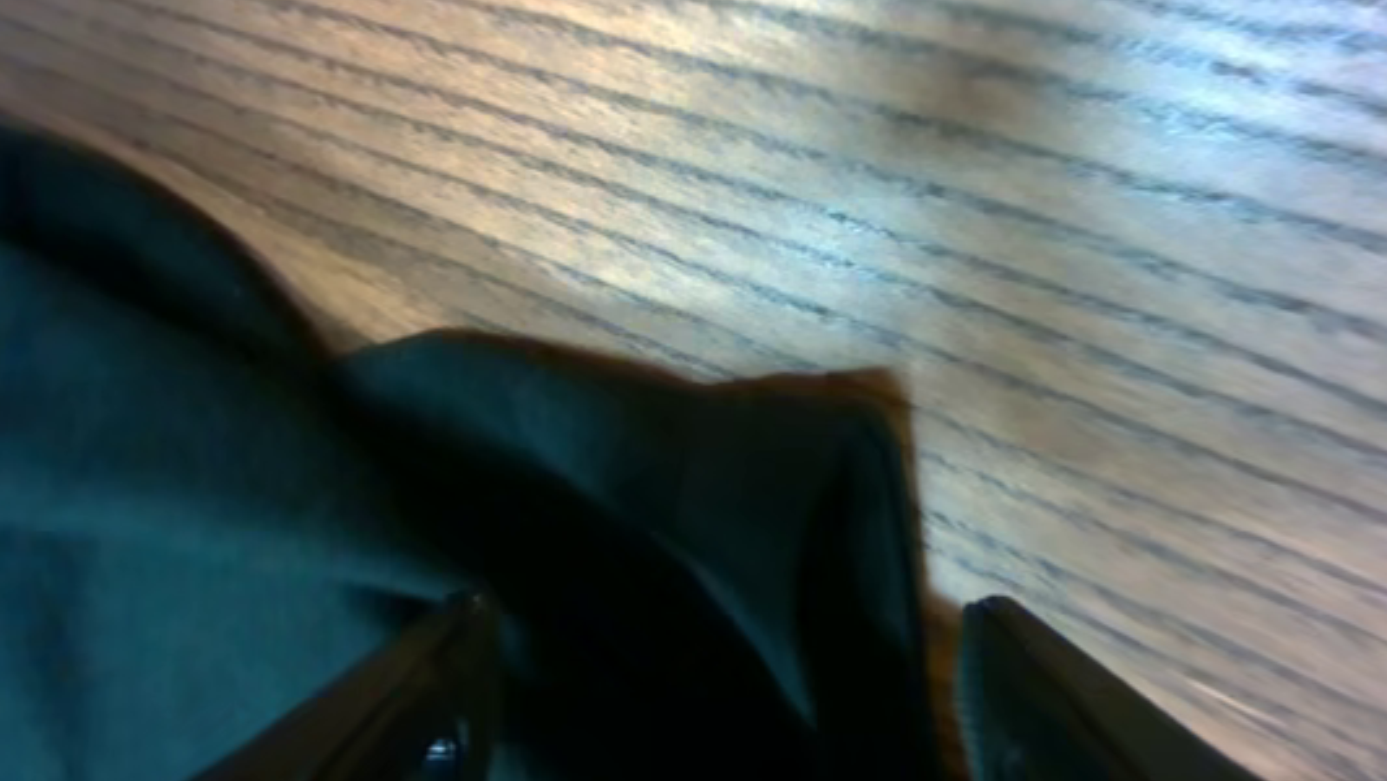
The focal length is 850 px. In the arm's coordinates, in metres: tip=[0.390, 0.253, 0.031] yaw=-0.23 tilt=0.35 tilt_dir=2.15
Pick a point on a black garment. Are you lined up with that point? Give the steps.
Black garment: pixel (204, 498)
Going straight down, the gripper lands at: (777, 532)
Gap right in the image: about -0.078 m
Gap up in the image: about 0.005 m
Image right, in the arm's axes = (cos(yaw), sin(yaw)) = (cos(-0.23), sin(-0.23)) = (0.974, -0.228)
Image up, in the arm's axes = (-sin(yaw), cos(yaw)) = (0.228, 0.974)
Move = gap right * image right + gap up * image up = -0.078 * (0.974, -0.228) + 0.005 * (0.228, 0.974) = (-0.075, 0.023) m
Target = tip + move = (0.390, 0.253) + (-0.075, 0.023) = (0.315, 0.276) m
Length of the move = sqrt((-0.075)^2 + 0.023^2) = 0.078 m
Lined up (within 0.02 m)? 0.078 >= 0.02, so no
